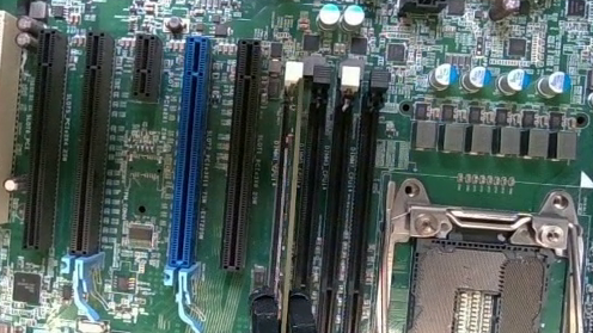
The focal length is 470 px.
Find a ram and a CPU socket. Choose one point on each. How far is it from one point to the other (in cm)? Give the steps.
Ram: pixel (283, 184), depth ≈ 18.7 cm
CPU socket: pixel (483, 302), depth ≈ 18.0 cm
Offset in the image plane ≈ 8.9 cm
Depth offset = 18.7 - 18.0 = 0.7 cm
Total distance = sqrt(offset in the image plane^2 + depth offset^2) = sqrt(8.9^2 + 0.7^2) = 8.9 cm
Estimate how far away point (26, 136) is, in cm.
19.8
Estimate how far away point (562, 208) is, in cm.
17.8
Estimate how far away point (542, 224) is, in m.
0.176
